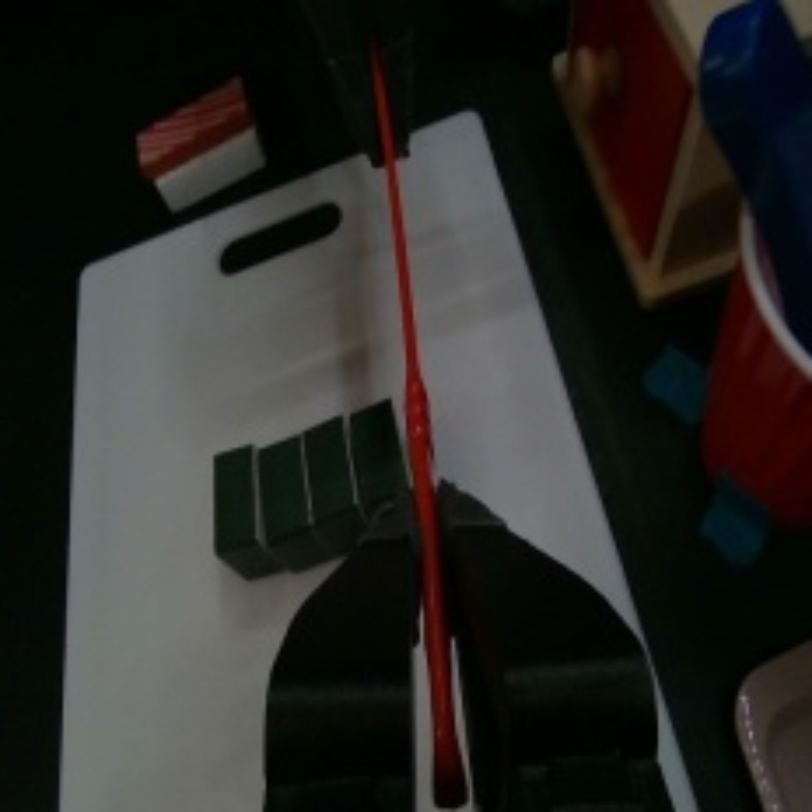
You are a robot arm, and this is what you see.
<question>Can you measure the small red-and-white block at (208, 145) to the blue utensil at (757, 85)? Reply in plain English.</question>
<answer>approx 28.1 centimetres</answer>
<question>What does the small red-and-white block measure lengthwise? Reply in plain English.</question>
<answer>6.8 centimetres or so.</answer>
